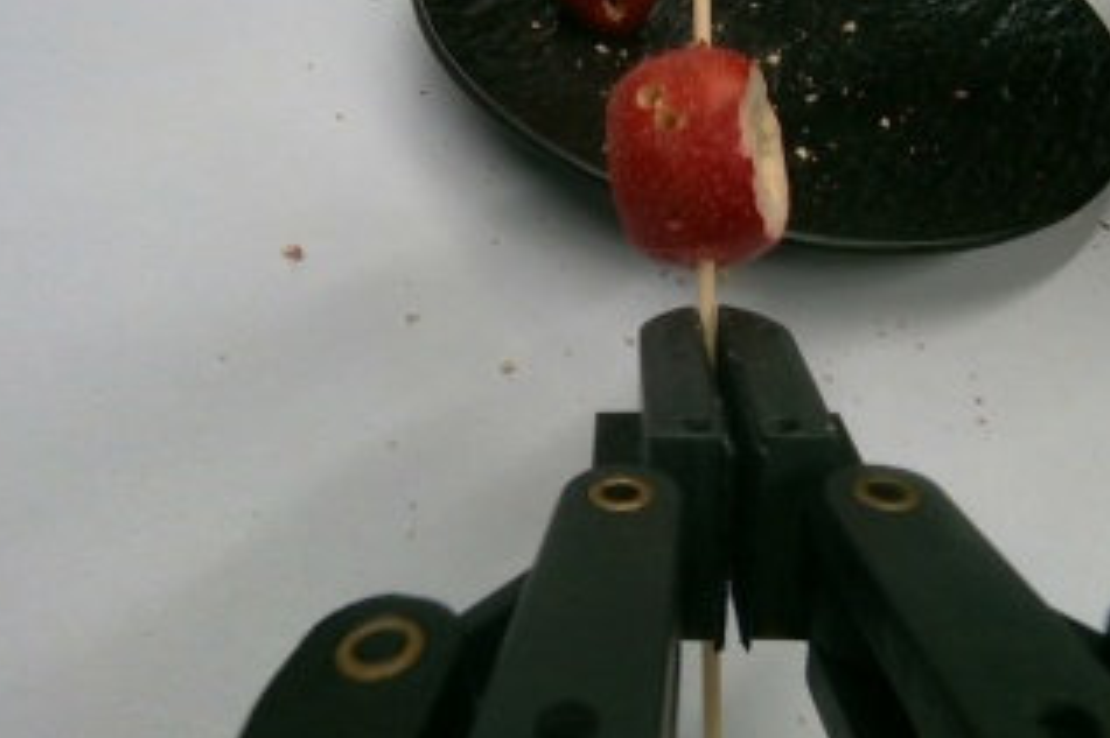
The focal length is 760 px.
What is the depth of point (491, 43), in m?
0.194
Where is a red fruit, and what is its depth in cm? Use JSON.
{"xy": [695, 152], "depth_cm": 8.4}
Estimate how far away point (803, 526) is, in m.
0.072
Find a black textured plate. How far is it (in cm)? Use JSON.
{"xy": [947, 75], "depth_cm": 22.8}
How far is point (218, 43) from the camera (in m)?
0.209
